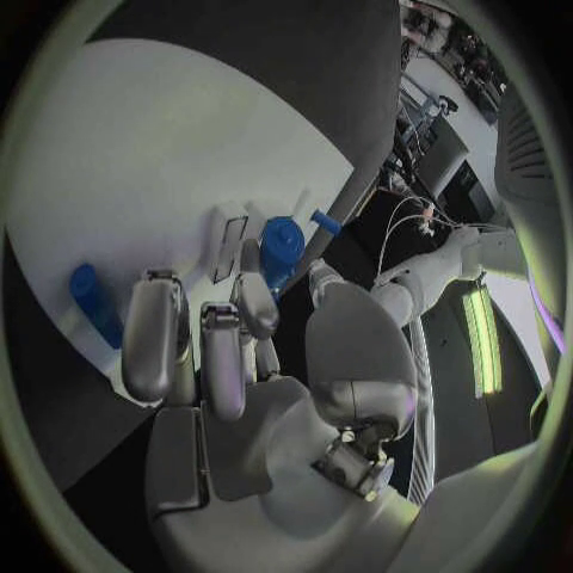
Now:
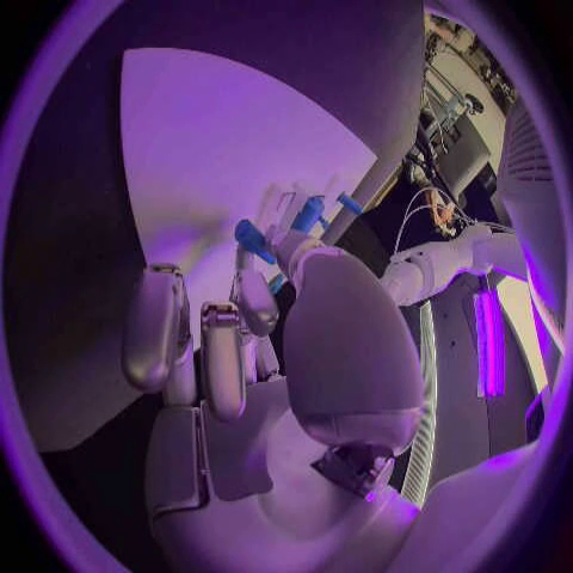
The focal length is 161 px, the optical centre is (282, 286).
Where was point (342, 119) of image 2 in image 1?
[305, 117]
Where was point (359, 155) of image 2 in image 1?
[337, 167]
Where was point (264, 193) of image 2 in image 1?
[201, 229]
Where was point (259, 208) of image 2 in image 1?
[199, 248]
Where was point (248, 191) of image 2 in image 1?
[175, 231]
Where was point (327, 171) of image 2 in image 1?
[293, 187]
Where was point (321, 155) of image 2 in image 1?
[281, 168]
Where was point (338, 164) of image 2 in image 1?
[307, 177]
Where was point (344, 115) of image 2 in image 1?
[308, 110]
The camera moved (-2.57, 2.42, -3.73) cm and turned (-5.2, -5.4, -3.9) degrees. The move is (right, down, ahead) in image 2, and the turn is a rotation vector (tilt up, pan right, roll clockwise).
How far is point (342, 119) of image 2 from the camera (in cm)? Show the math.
In image 1: (305, 117)
Lens distortion: too large to triangulate
Depth ≈ 11.8 cm
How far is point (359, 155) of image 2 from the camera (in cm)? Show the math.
In image 1: (337, 167)
Lens distortion: too large to triangulate
Depth ≈ 20.0 cm
